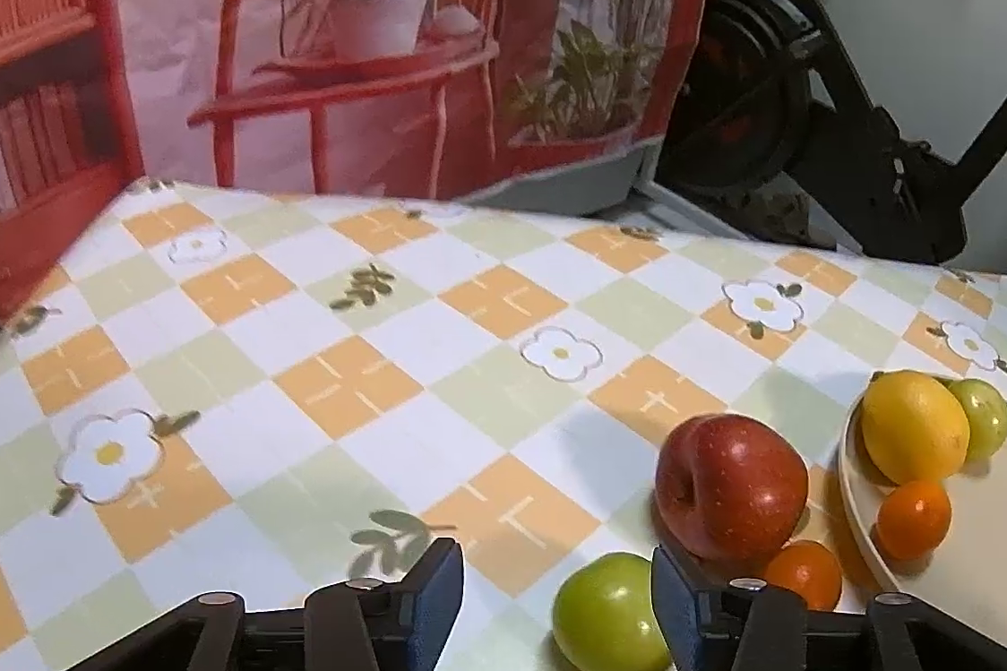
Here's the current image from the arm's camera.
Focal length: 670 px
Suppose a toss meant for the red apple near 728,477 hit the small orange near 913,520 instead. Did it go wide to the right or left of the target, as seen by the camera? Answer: right
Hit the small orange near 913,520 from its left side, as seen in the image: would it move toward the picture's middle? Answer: no
